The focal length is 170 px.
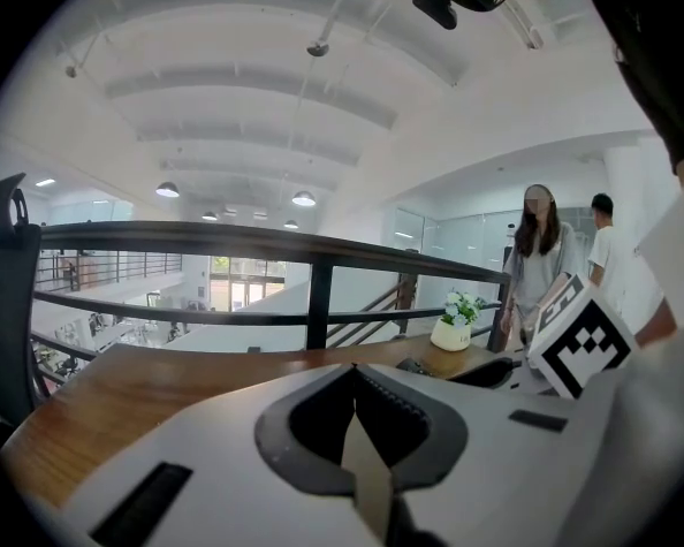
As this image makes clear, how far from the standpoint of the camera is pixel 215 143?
9.617 ft

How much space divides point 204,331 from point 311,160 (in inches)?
164.24

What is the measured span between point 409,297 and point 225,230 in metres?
2.570

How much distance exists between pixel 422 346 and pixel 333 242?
1.320ft

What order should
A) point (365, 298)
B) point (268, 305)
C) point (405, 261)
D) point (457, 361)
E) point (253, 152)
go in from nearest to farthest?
point (457, 361), point (405, 261), point (268, 305), point (365, 298), point (253, 152)

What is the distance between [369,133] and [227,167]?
12.216 ft

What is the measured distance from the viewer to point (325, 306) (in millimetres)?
492

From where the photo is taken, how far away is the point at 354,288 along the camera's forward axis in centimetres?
227.1

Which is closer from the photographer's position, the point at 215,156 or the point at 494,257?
the point at 494,257

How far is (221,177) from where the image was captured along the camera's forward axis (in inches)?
168.62

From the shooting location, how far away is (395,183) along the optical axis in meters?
2.743

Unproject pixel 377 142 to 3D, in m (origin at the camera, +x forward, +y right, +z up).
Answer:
(3.232, 0.737, 2.853)

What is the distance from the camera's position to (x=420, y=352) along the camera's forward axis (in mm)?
423

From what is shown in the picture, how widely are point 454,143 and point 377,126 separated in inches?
71.96

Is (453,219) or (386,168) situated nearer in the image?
(386,168)

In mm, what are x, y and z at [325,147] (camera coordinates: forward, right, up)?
(3548, -402, 2910)

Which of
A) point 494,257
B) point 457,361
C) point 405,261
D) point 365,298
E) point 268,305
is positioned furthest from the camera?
point 494,257

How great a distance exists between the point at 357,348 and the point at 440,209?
4158mm

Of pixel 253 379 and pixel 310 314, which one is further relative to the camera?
pixel 310 314

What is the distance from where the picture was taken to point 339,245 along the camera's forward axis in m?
0.479

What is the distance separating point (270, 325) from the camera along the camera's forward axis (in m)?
0.445

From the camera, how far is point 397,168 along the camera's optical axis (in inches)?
105.55

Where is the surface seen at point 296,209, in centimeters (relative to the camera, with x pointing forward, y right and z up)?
(588.6, -160.8, 228.3)
